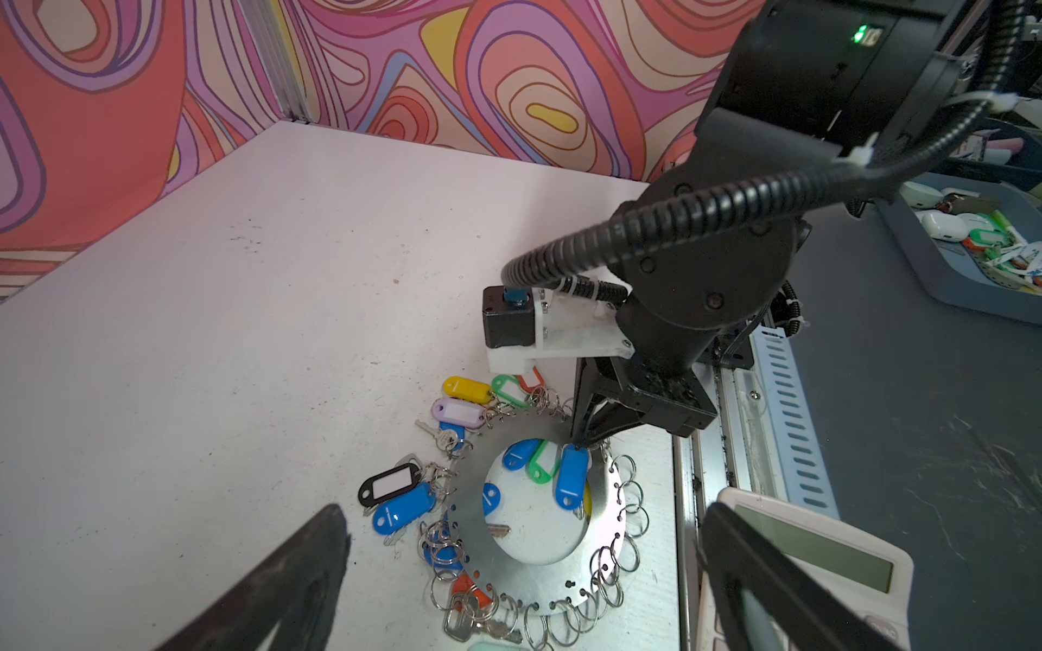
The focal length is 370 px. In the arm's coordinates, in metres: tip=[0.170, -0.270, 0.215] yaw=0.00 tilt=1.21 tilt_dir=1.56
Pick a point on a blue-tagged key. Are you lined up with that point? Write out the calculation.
Blue-tagged key: at (570, 486)
Going straight down, the gripper lands at: (507, 623)
Error right in the picture ~ 0.048 m
Error up in the picture ~ 0.079 m
Picture right, in the arm's axes = (cos(yaw), sin(yaw)) = (cos(0.00), sin(0.00)) = (1.000, 0.000)
Picture up, in the arm's axes = (-sin(yaw), cos(yaw)) = (0.000, 1.000)
Move = error right * picture right + error up * picture up = 0.048 * (1.000, 0.000) + 0.079 * (0.000, 1.000) = (0.048, 0.079) m
Goal = tip + move = (0.170, -0.270) + (0.048, 0.079) = (0.218, -0.191) m
Distance to move = sqrt(0.048**2 + 0.079**2) = 0.092 m
Lined up (within 0.02 m)? 0.092 >= 0.02, so no
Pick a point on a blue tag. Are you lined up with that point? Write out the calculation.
Blue tag: at (410, 505)
Going straight down, the gripper lands at: (507, 623)
Error right in the picture ~ -0.077 m
Error up in the picture ~ 0.067 m
Picture right, in the arm's axes = (cos(yaw), sin(yaw)) = (cos(0.00), sin(0.00)) = (1.000, 0.000)
Picture up, in the arm's axes = (-sin(yaw), cos(yaw)) = (0.000, 1.000)
Move = error right * picture right + error up * picture up = -0.077 * (1.000, 0.000) + 0.067 * (0.000, 1.000) = (-0.077, 0.067) m
Goal = tip + move = (0.170, -0.270) + (-0.077, 0.067) = (0.093, -0.203) m
Distance to move = sqrt((-0.077)**2 + 0.067**2) = 0.102 m
Lined up (within 0.02 m)? 0.102 >= 0.02, so no
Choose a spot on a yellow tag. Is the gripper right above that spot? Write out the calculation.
Yellow tag: at (475, 391)
Going straight down, the gripper lands at: (507, 623)
Error right in the picture ~ -0.034 m
Error up in the picture ~ 0.162 m
Picture right, in the arm's axes = (cos(yaw), sin(yaw)) = (cos(0.00), sin(0.00)) = (1.000, 0.000)
Picture up, in the arm's axes = (-sin(yaw), cos(yaw)) = (0.000, 1.000)
Move = error right * picture right + error up * picture up = -0.034 * (1.000, 0.000) + 0.162 * (0.000, 1.000) = (-0.034, 0.162) m
Goal = tip + move = (0.170, -0.270) + (-0.034, 0.162) = (0.136, -0.108) m
Distance to move = sqrt((-0.034)**2 + 0.162**2) = 0.166 m
Lined up (within 0.02 m)? 0.166 >= 0.02, so no
